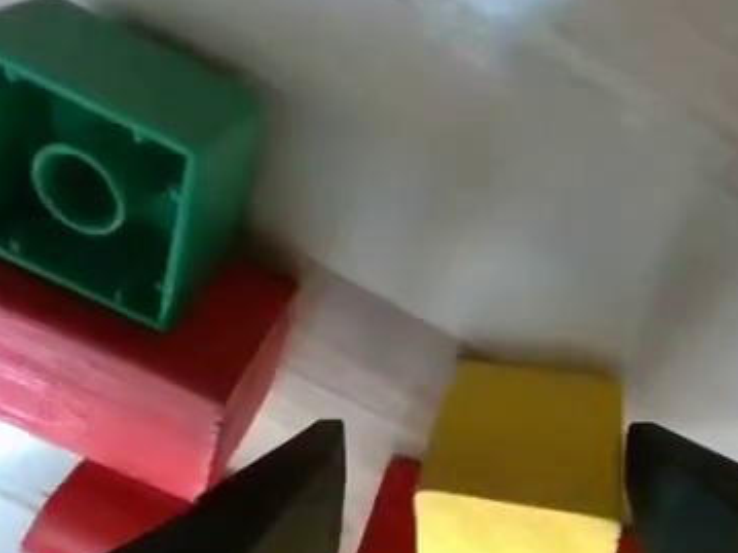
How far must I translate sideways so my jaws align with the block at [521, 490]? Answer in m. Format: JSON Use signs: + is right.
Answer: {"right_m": 0.003}
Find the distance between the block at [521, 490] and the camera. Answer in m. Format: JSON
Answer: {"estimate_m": 0.094}
